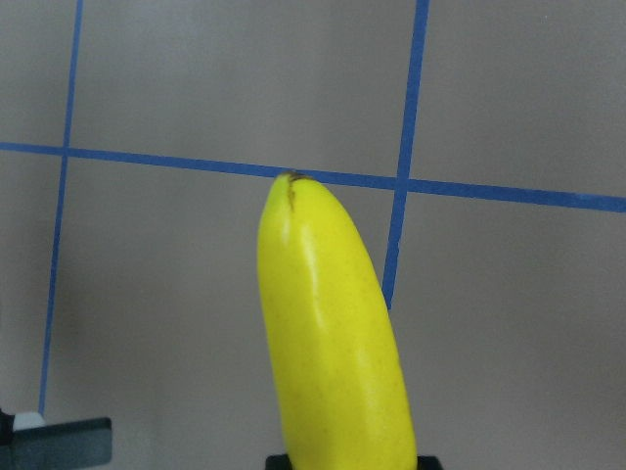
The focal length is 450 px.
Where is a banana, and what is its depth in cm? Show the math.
Location: (333, 353)
Edge pixels: (267, 335), (388, 315)
Apparent size = √((388 − 267)² + (335 − 315)²) = 123 px
Physical size ≈ 4.0 cm
Distance from the camera = focal length × physical size ÷ apparent size = 450 × 4.0 ÷ 123 = 14.6 cm
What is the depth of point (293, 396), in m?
0.136
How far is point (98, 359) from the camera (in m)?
0.504
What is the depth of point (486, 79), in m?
0.333
